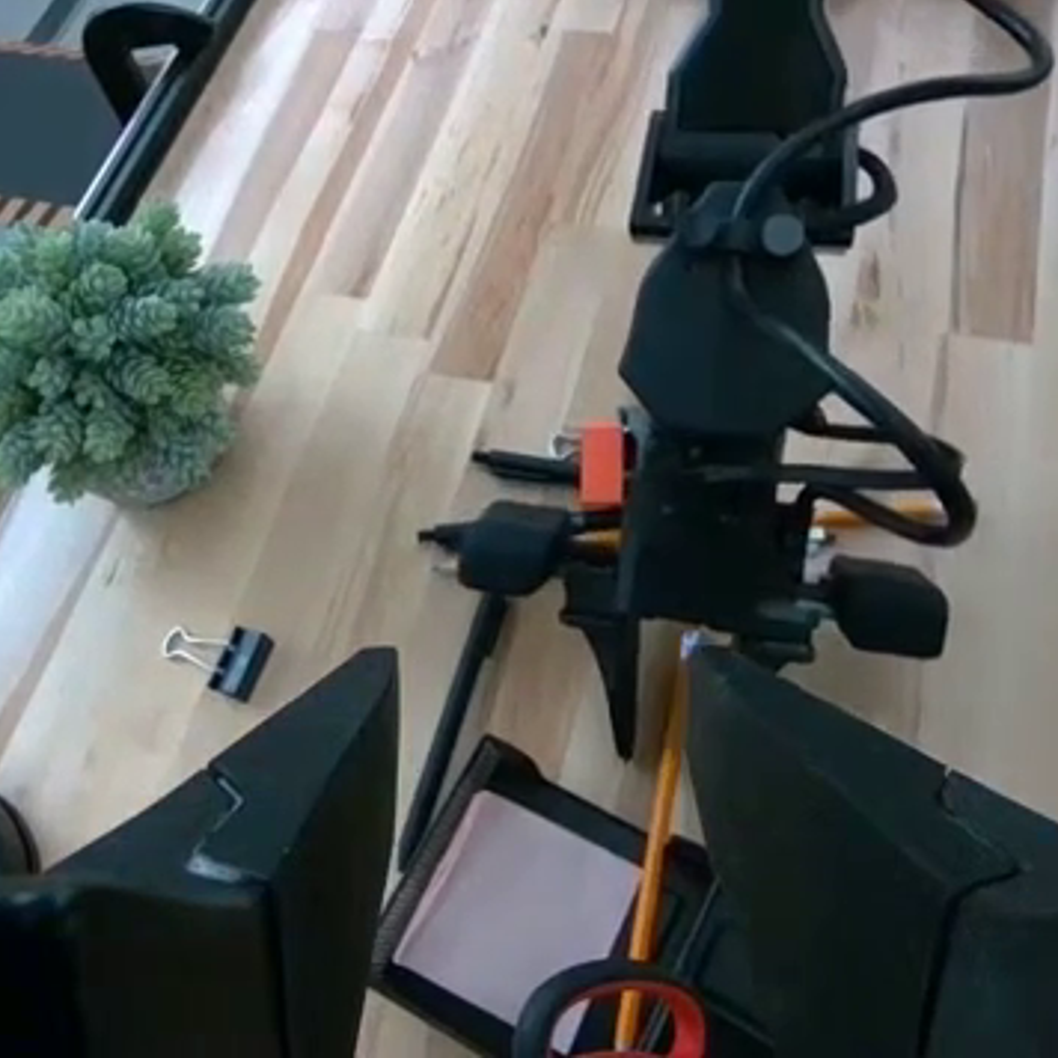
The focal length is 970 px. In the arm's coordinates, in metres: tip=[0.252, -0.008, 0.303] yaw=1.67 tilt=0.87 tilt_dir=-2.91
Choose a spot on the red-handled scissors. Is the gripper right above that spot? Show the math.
Red-handled scissors: pixel (607, 979)
Going straight down, the gripper lands at: (631, 954)
Gap right in the picture ≈ -0.004 m
Gap up in the picture ≈ -0.017 m
Picture right, in the arm's axes = (cos(yaw), sin(yaw)) = (cos(1.67), sin(1.67)) = (-0.099, 0.995)
Picture up, in the arm's axes = (-sin(yaw), cos(yaw)) = (-0.995, -0.099)
Move = gap right × picture right + gap up × picture up = -0.004 × (-0.099, 0.995) + (-0.017) × (-0.995, -0.099) = (0.017, -0.002) m
New position = tip + move = (0.252, -0.008) + (0.017, -0.002) = (0.269, -0.010) m
Length of the move = √(0.017² + (-0.002)²) = 0.017 m
Lined up (within 0.02 m)? 0.017 < 0.02, so yes
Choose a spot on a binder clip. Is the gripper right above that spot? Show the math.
Binder clip: pixel (239, 661)
Going straight down, the gripper lands at: (631, 954)
Gap right in the picture ≈ -0.175 m
Gap up in the picture ≈ 0.133 m
Picture right, in the arm's axes = (cos(yaw), sin(yaw)) = (cos(1.67), sin(1.67)) = (-0.099, 0.995)
Picture up, in the arm's axes = (-sin(yaw), cos(yaw)) = (-0.995, -0.099)
Move = gap right × picture right + gap up × picture up = -0.175 × (-0.099, 0.995) + 0.133 × (-0.995, -0.099) = (-0.115, -0.187) m
New position = tip + move = (0.252, -0.008) + (-0.115, -0.187) = (0.137, -0.195) m
Length of the move = √((-0.115)² + (-0.187)²) = 0.220 m
Lined up (within 0.02 m)? 0.220 ≥ 0.02, so no
